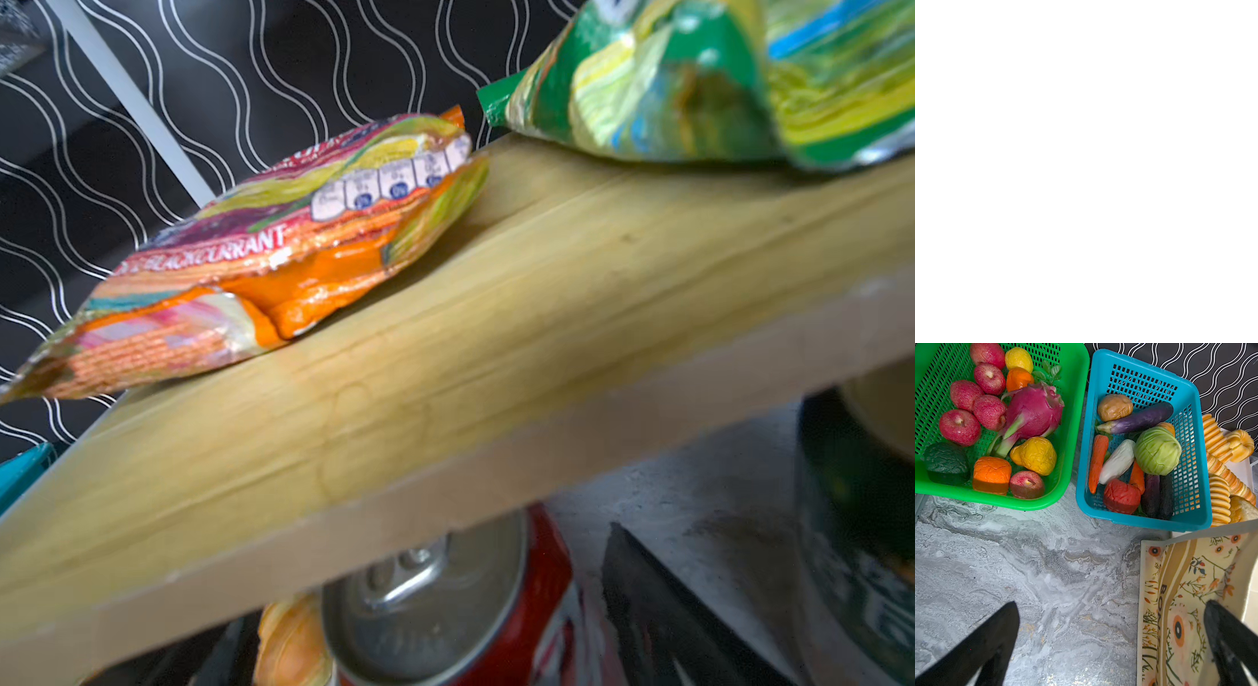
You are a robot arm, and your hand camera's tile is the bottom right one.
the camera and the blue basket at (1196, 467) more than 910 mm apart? No.
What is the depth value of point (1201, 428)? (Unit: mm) 390
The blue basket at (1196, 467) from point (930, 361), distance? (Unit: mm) 512
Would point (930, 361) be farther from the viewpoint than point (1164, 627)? Yes.
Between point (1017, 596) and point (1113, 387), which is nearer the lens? point (1017, 596)
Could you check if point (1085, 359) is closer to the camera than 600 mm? Yes.
